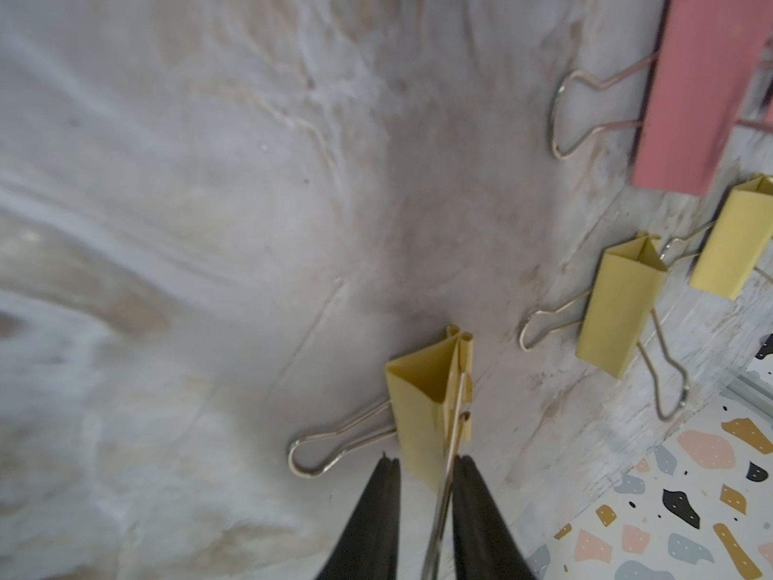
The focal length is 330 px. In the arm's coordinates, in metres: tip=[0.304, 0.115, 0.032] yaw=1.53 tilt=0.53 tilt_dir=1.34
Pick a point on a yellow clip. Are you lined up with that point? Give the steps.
Yellow clip: at (422, 406)
Going straight down, the gripper lands at: (409, 435)
Gap right in the image ≈ 0.002 m
Gap up in the image ≈ 0.017 m
Image right, in the arm's axes = (cos(yaw), sin(yaw)) = (cos(1.53), sin(1.53)) = (0.041, 0.999)
Image up, in the arm's axes = (-sin(yaw), cos(yaw)) = (-0.999, 0.041)
Move = gap right · image right + gap up · image up = 0.002 · (0.041, 0.999) + 0.017 · (-0.999, 0.041) = (-0.017, 0.003) m
Goal = tip + move = (0.304, 0.115) + (-0.017, 0.003) = (0.287, 0.118) m
Distance to move = √((-0.017)² + 0.003²) = 0.017 m
Lined up (within 0.02 m)? 0.017 < 0.02, so yes
